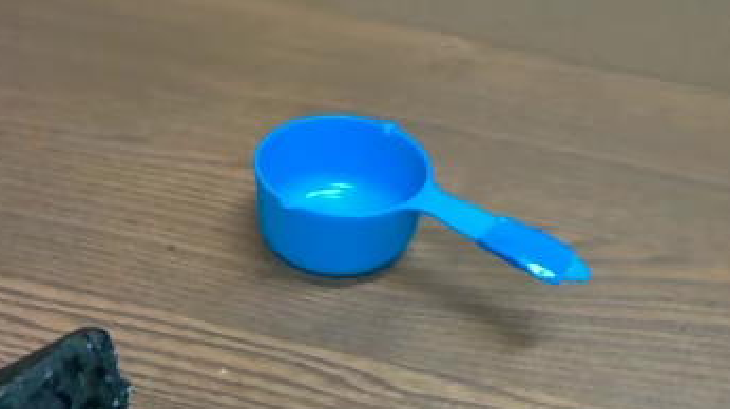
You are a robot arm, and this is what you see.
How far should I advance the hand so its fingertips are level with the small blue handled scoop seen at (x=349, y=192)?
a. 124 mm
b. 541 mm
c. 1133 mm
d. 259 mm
d
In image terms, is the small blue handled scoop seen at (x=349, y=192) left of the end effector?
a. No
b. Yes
b
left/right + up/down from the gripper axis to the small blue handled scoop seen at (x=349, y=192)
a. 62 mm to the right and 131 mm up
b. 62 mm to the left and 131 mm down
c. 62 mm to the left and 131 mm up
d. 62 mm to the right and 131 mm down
b
